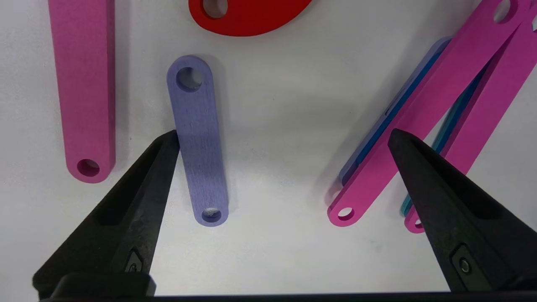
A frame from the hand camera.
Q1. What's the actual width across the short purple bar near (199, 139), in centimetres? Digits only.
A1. 1.8

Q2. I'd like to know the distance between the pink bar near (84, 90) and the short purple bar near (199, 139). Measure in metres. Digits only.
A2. 0.047

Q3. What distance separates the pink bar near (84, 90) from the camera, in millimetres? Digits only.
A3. 103

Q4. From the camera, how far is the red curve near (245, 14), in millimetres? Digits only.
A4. 99

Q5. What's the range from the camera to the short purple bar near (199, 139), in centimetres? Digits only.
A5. 12.0

